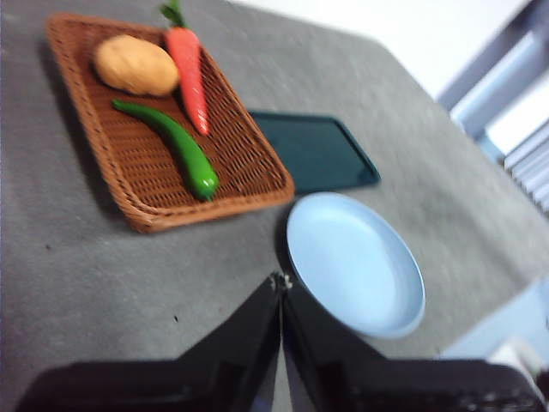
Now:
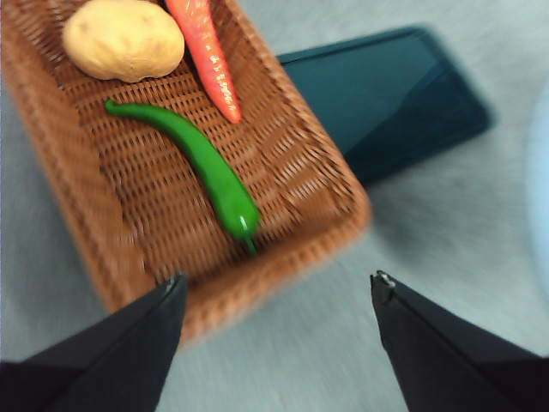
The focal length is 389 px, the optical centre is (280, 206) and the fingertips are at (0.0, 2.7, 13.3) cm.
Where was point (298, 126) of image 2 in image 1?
[249, 136]
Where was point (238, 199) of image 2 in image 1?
[204, 170]
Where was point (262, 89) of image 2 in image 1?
[225, 114]
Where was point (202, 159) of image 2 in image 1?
[182, 143]
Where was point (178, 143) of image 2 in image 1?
[164, 134]
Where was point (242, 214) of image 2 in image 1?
[206, 179]
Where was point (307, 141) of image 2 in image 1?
[254, 145]
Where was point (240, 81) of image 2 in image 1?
[210, 109]
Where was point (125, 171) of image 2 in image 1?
[121, 144]
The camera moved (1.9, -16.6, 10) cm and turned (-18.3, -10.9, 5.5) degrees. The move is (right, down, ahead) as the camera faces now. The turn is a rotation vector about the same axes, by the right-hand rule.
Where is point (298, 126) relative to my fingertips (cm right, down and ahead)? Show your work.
Same point in image 1: (249, 136)
Lens distortion: small
Corrected for the turn = (249, 136) rotated by (18.3, 10.9, -5.5) degrees = (311, -5)
Shift in y = -5 - 126 = -131 px
Pixels from centre = -5 - 206 = -211 px
Depth = (focal length * move down - pixels from centre * move ahead) / shift = (389 * (-16.6) - (-211) * 10) / (-131) = (-6457.4 - (-2110)) / (-131) = -4347.4 / (-131) = 33.2 cm
Right of the camera = (x - centre x) * depth / focal length = (298 - 280) * 33.2 / 389 = 1.5 cm
Down from the camera = (y - centre y) * depth / focal length = (126 - 206) * 33.2 / 389 = -6.8 cm
From the fingertips = (right, down, depth) - fingertips = (1.5, -6.8, 33.2) - (0.0, 2.7, 13.3) = (1.5, -9.5, 19.9) cm
Would closing now pinch that exact spot? no
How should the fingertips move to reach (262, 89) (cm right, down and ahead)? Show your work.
Same point in image 1: (225, 114)
Lens distortion: small
Corrected for the turn = (225, 114) rotated by (18.3, 10.9, -5.5) degrees = (281, -28)
Shift in y = -28 - 89 = -117 px
Pixels from centre = -28 - 206 = -234 px
Depth = (focal length * move down - pixels from centre * move ahead) / shift = (389 * (-16.6) - (-234) * 10) / (-117) = (-6457.4 - (-2340)) / (-117) = -4117.4 / (-117) = 35.2 cm
Right of the camera = (x - centre x) * depth / focal length = (262 - 280) * 35.2 / 389 = -1.6 cm
Down from the camera = (y - centre y) * depth / focal length = (89 - 206) * 35.2 / 389 = -10.6 cm
From the fingertips = (right, down, depth) - fingertips = (-1.6, -10.6, 35.2) - (0.0, 2.7, 13.3) = (-1.6, -13.3, 21.9) cm
Would closing now pinch that exact spot? no
